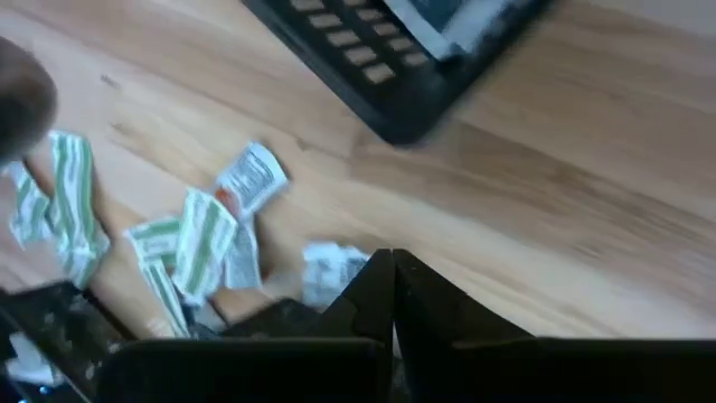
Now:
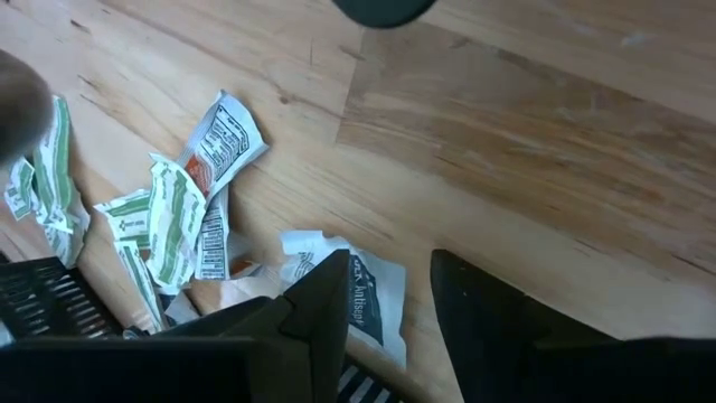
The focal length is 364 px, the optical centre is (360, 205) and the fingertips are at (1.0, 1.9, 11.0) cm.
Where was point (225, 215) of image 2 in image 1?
[253, 234]
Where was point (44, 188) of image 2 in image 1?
[66, 218]
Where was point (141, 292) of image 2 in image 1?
[165, 304]
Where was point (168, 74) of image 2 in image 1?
[199, 124]
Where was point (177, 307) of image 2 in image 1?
[203, 313]
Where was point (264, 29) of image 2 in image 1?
[287, 95]
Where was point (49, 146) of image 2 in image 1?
[74, 181]
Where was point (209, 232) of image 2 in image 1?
[239, 248]
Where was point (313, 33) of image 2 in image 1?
[326, 101]
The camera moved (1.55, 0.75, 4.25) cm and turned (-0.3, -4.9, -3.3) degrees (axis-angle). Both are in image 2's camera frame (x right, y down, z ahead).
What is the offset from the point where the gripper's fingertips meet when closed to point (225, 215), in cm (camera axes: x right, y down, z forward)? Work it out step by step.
Same point in image 1: (253, 234)
Lens distortion: small
Corrected for the turn = (253, 234) rotated by (0.3, 4.9, 3.3) degrees = (285, 226)
Parallax in x = 285 − 225 = 60 px
Pixels from centre = 285 − 360 = -75 px
Depth = (focal length × move right − pixels from centre × move ahead) ÷ parallax = (364 × 1.55 − (-75) × 4.25) ÷ 60 = (564.2 − (-318.75)) ÷ 60 = 882.95 ÷ 60 = 14.7 cm
Right of the camera = (x − centre x) × depth ÷ focal length = (225 − 360) × 14.7 ÷ 364 = -5.5 cm
Down from the camera = (y − centre y) × depth ÷ focal length = (215 − 205) × 14.7 ÷ 364 = 0.4 cm
From the fingertips = (right, down, depth) − fingertips = (-5.5, 0.4, 14.7) − (1.0, 1.9, 11.0) = (-6.5, -1.5, 3.7) cm
Would the fingertips close on that exact spot? no
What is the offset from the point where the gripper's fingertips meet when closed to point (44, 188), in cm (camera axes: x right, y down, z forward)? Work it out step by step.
Same point in image 1: (66, 218)
Lens distortion: small
Corrected for the turn = (66, 218) rotated by (0.3, 4.9, 3.3) degrees = (114, 200)
Parallax in x = 114 − 44 = 70 px
Pixels from centre = 114 − 360 = -246 px
Depth = (focal length × move right − pixels from centre × move ahead) ÷ parallax = (364 × 1.55 − (-246) × 4.25) ÷ 70 = (564.2 − (-1045.5)) ÷ 70 = 1609.7 ÷ 70 = 23.0 cm
Right of the camera ≈ -20.3 cm
Down from the camera ≈ -1.1 cm
From the fingertips = (right, down, depth) − fingertips = (-20.3, -1.1, 23.0) − (1.0, 1.9, 11.0) = (-21.3, -3.0, 12.0) cm
Would the fingertips close on that exact spot? no
